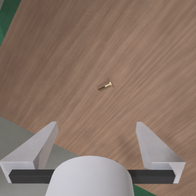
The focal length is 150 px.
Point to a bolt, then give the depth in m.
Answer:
(106, 85), 0.296 m

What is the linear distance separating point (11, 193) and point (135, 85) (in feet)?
1.81

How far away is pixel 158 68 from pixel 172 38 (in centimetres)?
5.6

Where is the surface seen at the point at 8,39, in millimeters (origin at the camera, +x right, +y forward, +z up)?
(-154, 269, 102)

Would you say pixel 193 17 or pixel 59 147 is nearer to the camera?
pixel 193 17

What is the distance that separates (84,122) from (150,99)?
0.518 ft

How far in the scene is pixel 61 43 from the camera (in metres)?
0.27

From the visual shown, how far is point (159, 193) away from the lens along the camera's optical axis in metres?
0.47

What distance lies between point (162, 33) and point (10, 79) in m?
0.30

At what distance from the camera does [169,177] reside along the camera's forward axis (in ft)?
0.35

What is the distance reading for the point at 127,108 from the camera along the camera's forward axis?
326 mm

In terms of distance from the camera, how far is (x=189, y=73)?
286mm

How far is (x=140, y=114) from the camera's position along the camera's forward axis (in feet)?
1.09

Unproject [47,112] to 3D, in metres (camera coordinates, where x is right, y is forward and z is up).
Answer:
(-0.110, 0.337, -0.032)

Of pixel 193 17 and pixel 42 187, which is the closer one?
pixel 193 17

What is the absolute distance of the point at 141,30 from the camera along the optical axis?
25.4cm

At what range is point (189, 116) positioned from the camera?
1.087 feet
